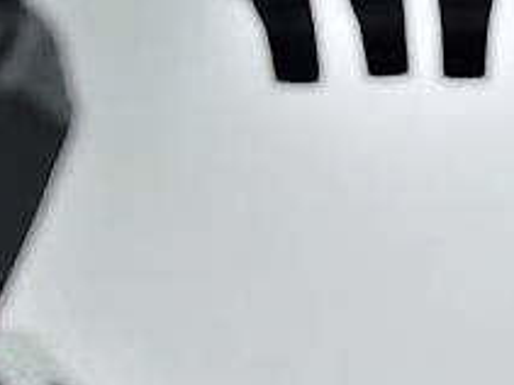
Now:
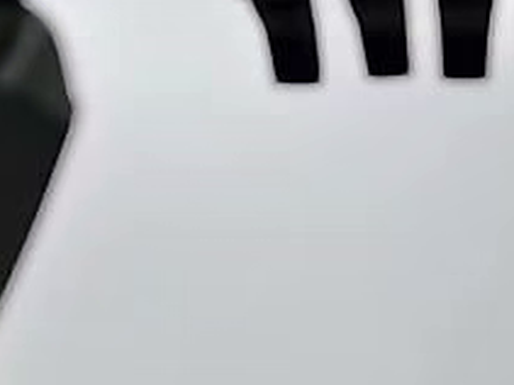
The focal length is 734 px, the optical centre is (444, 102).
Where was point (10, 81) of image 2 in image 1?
on the gripper
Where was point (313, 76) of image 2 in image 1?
on the gripper
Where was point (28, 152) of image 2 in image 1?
on the gripper
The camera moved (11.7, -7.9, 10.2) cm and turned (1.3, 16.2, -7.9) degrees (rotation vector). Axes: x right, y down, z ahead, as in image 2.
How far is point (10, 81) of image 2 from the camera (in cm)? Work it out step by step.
Same point in image 1: it moves with the camera, so can't triangulate
Depth by eye ≈ 6.7 cm
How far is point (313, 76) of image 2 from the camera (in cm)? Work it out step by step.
Same point in image 1: it moves with the camera, so can't triangulate
Depth by eye ≈ 16.0 cm
